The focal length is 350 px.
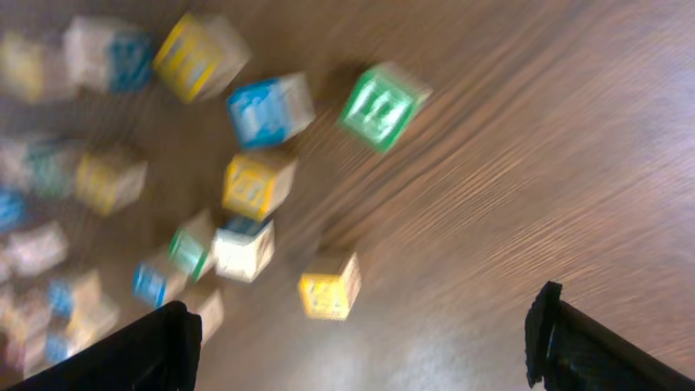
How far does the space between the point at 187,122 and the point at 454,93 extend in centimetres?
18.4

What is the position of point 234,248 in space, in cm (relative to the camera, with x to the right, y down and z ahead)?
(-7.7, 3.8, 24.5)

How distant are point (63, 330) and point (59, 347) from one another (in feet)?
0.13

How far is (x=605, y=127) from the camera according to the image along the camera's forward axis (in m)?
0.17

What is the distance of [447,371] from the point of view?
0.880 ft

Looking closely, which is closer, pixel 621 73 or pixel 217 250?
pixel 621 73

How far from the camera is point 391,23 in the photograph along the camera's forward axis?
18.4cm

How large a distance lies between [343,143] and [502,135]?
0.298 feet

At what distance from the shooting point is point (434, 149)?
0.667 feet

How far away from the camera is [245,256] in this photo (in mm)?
246

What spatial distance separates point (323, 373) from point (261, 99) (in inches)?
9.76

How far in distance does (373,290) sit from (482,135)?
0.443 feet

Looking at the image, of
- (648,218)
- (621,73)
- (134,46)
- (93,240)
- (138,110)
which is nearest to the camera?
(621,73)

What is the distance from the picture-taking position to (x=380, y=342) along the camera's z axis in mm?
279

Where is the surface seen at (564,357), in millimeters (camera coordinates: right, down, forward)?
(48, 36, 77)

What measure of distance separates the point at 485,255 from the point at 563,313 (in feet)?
0.48

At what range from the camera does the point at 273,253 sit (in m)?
0.28

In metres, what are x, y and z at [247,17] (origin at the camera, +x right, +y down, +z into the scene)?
(-0.058, -0.105, 0.208)

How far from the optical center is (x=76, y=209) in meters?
0.34

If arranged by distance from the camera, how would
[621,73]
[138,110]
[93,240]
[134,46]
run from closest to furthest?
[621,73], [134,46], [138,110], [93,240]

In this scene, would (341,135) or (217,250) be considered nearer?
(341,135)

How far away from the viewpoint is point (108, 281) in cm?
37.3

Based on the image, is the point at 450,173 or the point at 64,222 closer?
the point at 450,173
